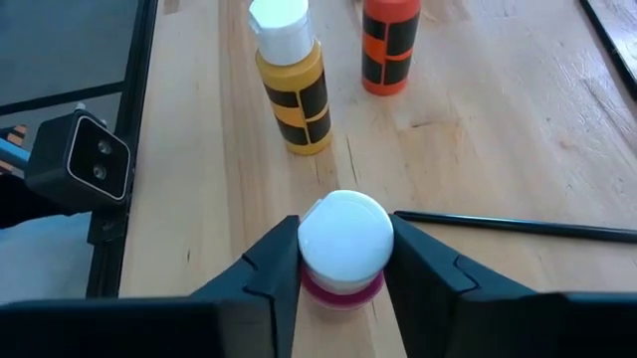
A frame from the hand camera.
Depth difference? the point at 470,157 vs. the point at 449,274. Roughly 5.4 in.
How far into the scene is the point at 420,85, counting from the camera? Roughly 9.2 in.
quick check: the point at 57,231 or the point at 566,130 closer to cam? The point at 566,130.
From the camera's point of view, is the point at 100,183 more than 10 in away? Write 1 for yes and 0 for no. 0
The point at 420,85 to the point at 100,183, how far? Roughly 8.6 in.
